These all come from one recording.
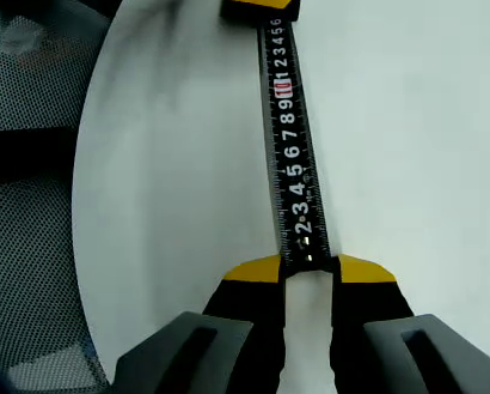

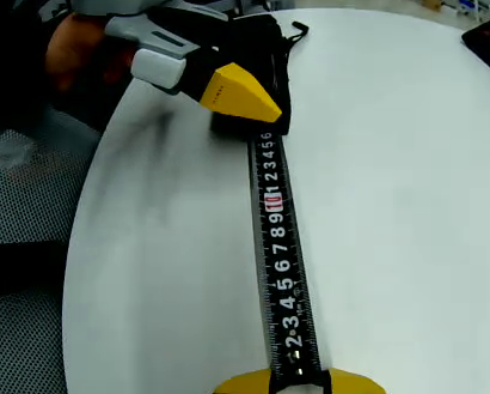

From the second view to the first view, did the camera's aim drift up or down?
Down.
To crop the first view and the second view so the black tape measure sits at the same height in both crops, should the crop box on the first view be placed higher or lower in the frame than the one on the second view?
Higher.
